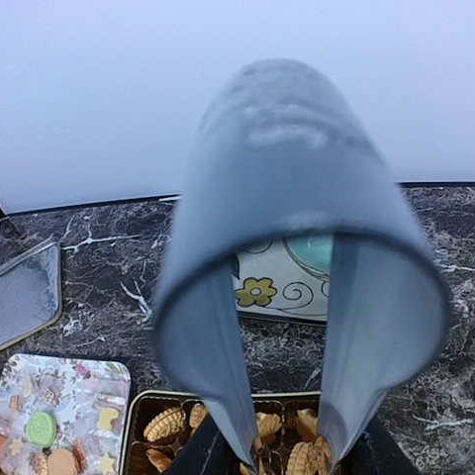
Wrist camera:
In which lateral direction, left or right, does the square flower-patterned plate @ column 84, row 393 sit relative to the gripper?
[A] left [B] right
A
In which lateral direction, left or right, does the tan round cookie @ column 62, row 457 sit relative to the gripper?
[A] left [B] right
A
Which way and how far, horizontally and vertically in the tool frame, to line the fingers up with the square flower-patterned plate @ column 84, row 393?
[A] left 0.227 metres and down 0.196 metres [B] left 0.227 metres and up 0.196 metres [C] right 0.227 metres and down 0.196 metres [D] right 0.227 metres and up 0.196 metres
A
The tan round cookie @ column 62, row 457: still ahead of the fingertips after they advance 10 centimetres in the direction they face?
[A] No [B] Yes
A
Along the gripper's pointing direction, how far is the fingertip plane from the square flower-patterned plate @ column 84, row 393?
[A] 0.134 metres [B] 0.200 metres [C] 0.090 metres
A
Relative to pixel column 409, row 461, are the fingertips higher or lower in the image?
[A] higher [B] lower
A
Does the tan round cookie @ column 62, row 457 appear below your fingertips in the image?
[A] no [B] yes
B
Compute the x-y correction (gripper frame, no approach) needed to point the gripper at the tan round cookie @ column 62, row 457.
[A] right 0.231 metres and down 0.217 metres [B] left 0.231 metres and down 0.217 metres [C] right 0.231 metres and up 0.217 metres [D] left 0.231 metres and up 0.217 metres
B
